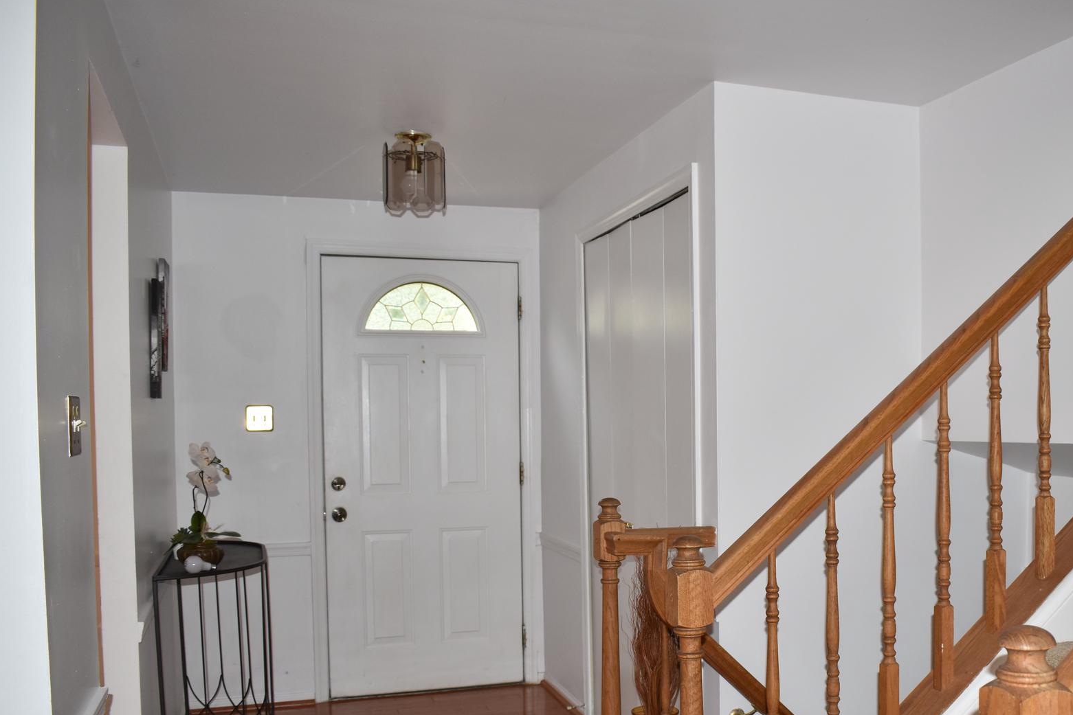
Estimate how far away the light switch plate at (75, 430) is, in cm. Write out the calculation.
Opposite edges: (75, 395), (77, 456)
Actual size ≈ 11.5 cm
Size in the image = √((77 - 75)² + (456 - 395)²) = 61 px
Focal length ≈ 1060 px
Depth = focal length × actual size / size in the image = 1060 × 11.5 / 61 = 199.8 cm
